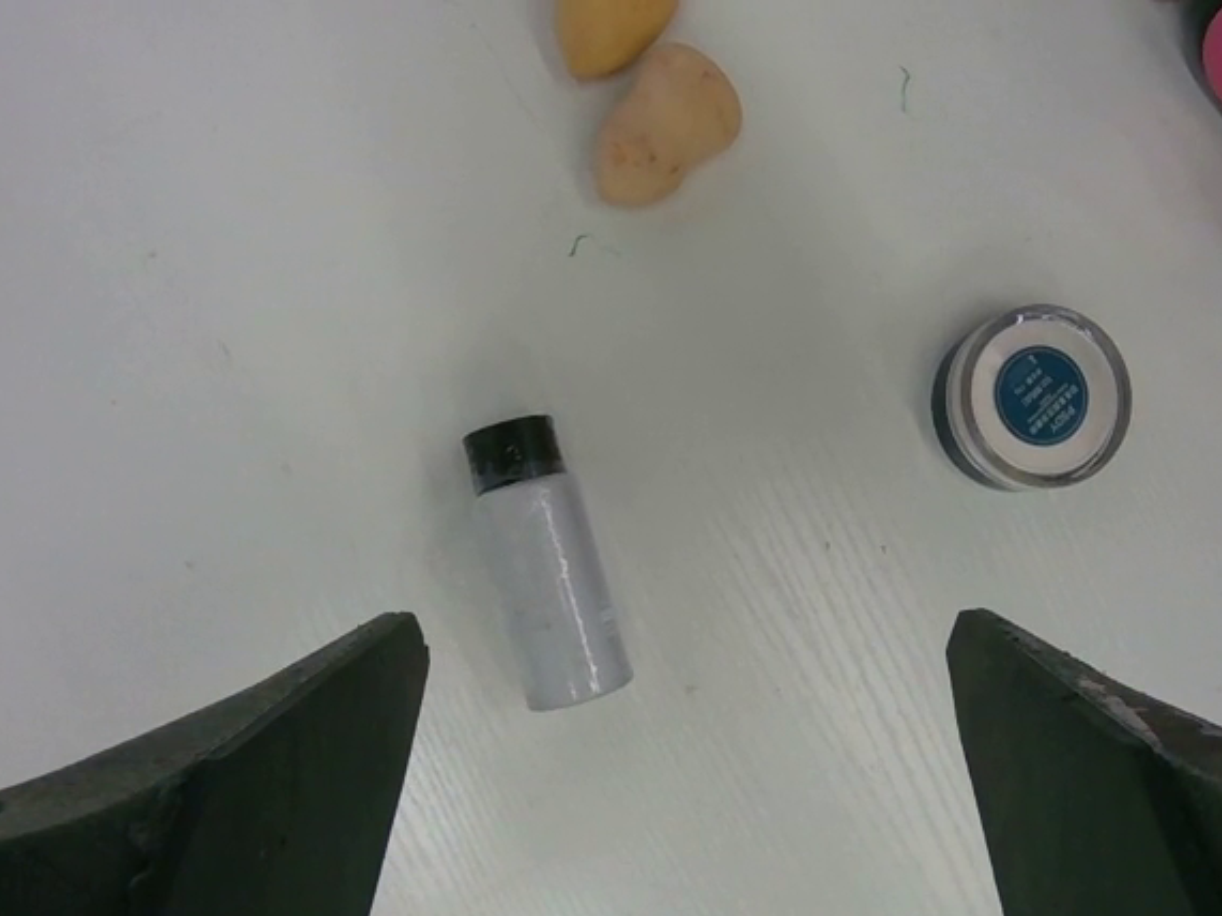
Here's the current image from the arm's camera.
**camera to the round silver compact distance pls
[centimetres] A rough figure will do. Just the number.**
32

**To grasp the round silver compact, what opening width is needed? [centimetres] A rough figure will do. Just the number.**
7

